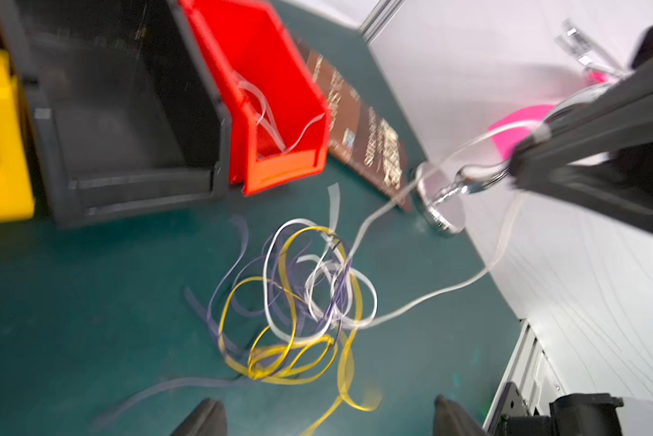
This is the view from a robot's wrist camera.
For a robot that picked up the black bin seen at (128, 117), which way would it carry it to reach the red plastic bin seen at (247, 47), left or right in the frame? Return JSON.
Answer: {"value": "right"}
Quick check: is the brown packet on the right side of the gripper? Return JSON.
Answer: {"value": true}
If the red plastic bin seen at (247, 47) were slid to the black bin seen at (128, 117), which way would it move in the image, down or up? Return JSON.
Answer: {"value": "down"}
If the black bin seen at (128, 117) were pushed to the brown packet, would it move closer to the viewer or farther from the viewer? Return JSON.
Answer: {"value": "farther"}
If the robot picked up the red plastic bin seen at (247, 47) and carried it over to the brown packet, would it move up or down in the image? Return JSON.
Answer: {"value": "down"}
In the direction the gripper is pointing, would moving 200 mm leave the fingertips short of the red plastic bin seen at (247, 47)? Return JSON.
Answer: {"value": true}
